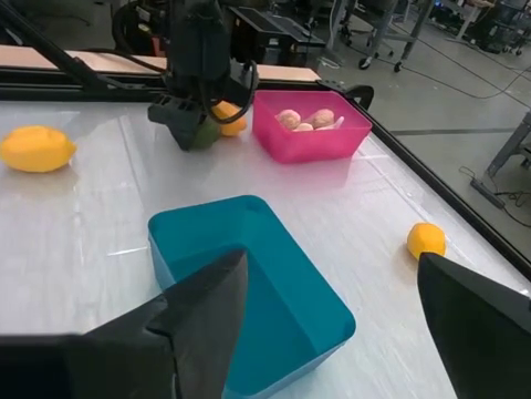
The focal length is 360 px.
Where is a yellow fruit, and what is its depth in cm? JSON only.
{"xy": [37, 149], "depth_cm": 39.4}
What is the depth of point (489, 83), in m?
4.613
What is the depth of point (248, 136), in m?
0.615
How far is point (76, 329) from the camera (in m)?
0.304
